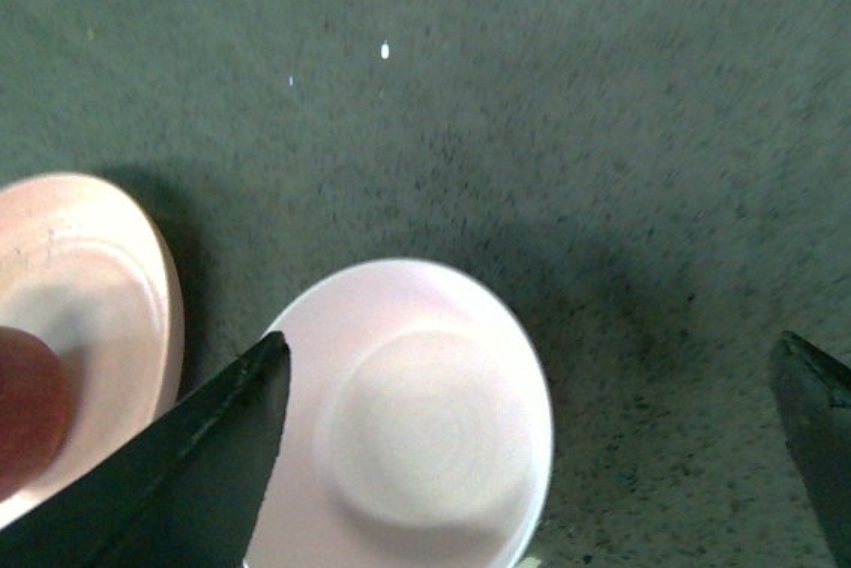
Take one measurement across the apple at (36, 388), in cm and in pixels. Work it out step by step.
True size ≈ 6.3 cm
Edges: (36, 337), (36, 477)
Size in the image = 477 - 337 = 140 px
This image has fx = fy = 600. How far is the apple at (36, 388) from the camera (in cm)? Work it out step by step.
Distance from the camera = focal length · true size / size in the image = 600 · 6.3 / 140 = 27.0 cm
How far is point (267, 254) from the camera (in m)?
0.291
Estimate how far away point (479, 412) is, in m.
0.224
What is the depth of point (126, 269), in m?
0.309
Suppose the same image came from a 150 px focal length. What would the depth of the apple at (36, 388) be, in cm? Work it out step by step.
Distance from the camera = focal length · true size / size in the image = 150 · 6.3 / 140 = 6.8 cm
